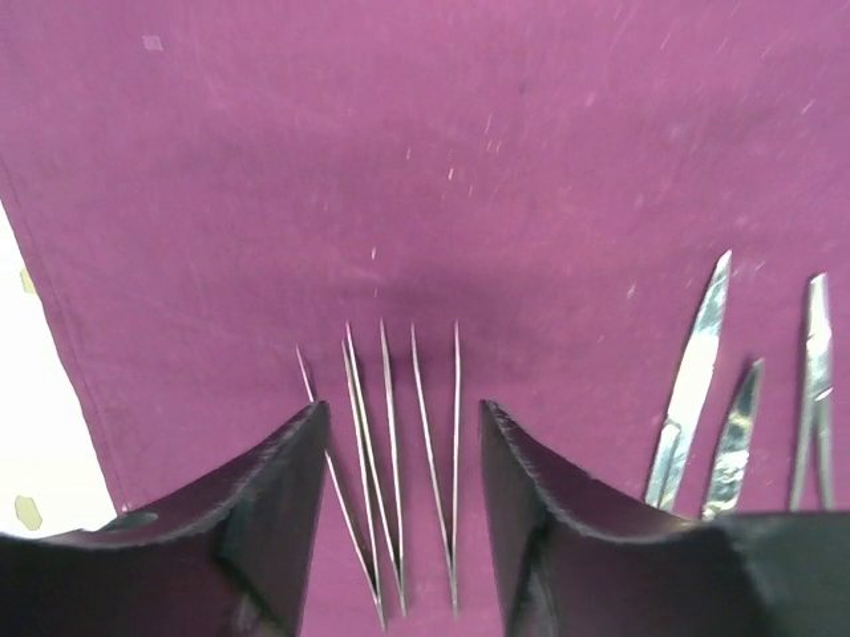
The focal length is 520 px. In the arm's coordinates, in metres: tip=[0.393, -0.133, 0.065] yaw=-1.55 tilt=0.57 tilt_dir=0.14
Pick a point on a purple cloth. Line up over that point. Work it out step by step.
Purple cloth: at (237, 178)
Where the gripper would land: (419, 356)
Error right in the image ~ -0.063 m
Error up in the image ~ 0.063 m
Image right, in the arm's axes = (cos(yaw), sin(yaw)) = (cos(-1.55), sin(-1.55)) = (0.021, -1.000)
Image up, in the arm's axes = (-sin(yaw), cos(yaw)) = (1.000, 0.021)
Move = error right * image right + error up * image up = -0.063 * (0.021, -1.000) + 0.063 * (1.000, 0.021) = (0.062, 0.064) m
New position = tip + move = (0.393, -0.133) + (0.062, 0.064) = (0.455, -0.069) m
Distance to move = sqrt(0.062**2 + 0.064**2) = 0.089 m
Already lined up (within 0.02 m)? 0.089 >= 0.02, so no
